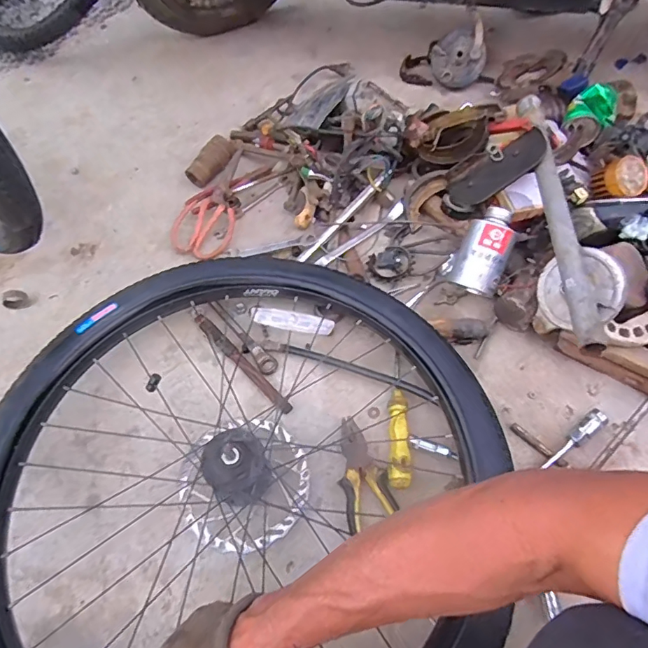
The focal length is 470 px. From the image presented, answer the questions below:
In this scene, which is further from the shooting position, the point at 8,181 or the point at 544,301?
the point at 544,301

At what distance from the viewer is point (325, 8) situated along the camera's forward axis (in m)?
1.031

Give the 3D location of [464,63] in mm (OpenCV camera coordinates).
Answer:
(254, -472, 856)

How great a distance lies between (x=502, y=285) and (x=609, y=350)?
0.496 ft

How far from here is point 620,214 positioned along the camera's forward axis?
1.986 feet

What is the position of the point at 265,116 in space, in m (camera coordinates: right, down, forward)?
(-0.109, -0.386, 0.880)

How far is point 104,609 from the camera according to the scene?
54.3cm

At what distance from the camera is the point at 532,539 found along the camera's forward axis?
0.876 feet

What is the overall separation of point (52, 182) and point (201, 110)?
1.000ft

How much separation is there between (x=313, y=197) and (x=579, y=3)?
0.550 m

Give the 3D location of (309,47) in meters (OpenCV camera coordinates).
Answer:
(-0.030, -0.582, 0.996)

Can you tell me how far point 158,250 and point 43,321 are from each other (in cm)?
20.0

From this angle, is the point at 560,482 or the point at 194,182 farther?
the point at 194,182

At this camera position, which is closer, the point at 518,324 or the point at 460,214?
the point at 518,324

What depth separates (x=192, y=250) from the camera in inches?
29.43

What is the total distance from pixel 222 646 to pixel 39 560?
0.336 meters

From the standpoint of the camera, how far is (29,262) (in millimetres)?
754

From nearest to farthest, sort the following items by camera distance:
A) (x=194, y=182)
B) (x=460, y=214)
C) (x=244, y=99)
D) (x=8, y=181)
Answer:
(x=8, y=181) < (x=460, y=214) < (x=194, y=182) < (x=244, y=99)

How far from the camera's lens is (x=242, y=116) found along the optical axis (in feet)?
2.944

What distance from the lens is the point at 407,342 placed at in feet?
1.929

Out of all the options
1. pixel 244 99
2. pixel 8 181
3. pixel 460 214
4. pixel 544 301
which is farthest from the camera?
pixel 244 99

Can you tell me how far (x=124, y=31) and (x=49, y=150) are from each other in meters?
0.392

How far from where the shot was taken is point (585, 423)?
21.97 inches
